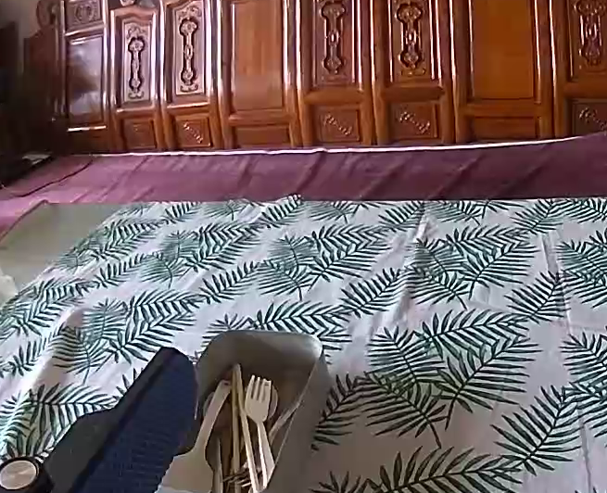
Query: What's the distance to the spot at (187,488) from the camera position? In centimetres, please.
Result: Approximately 45.2 centimetres.
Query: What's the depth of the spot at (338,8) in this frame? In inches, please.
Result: It's 59.5 inches away.
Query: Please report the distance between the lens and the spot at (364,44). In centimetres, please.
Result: The depth is 151.1 centimetres.
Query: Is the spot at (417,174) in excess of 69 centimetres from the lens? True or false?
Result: true
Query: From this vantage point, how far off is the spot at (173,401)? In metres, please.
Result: It's about 0.113 metres away.
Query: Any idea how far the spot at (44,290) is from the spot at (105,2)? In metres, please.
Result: Estimated: 1.332 metres.
